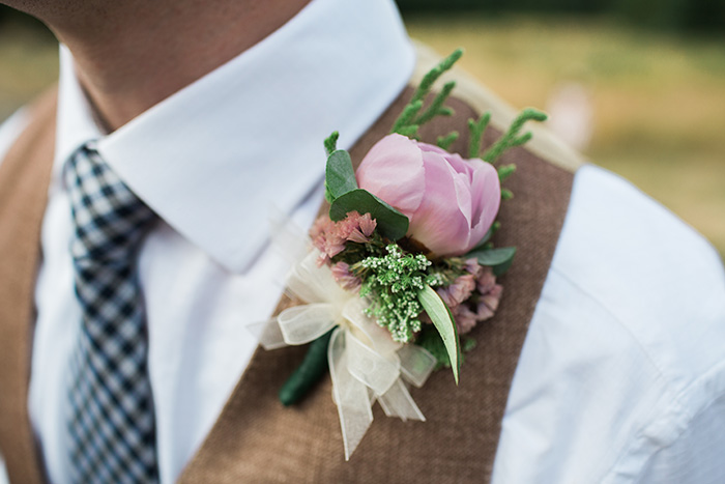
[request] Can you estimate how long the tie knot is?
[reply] 4.0cm
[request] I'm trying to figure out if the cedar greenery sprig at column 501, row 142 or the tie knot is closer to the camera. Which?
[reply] the cedar greenery sprig
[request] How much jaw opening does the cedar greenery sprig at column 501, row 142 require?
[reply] 1.9cm
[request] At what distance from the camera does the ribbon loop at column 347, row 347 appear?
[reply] 25.0cm
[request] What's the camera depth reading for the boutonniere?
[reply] 22.6cm
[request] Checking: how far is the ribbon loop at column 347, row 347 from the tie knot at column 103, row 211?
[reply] 9.7cm
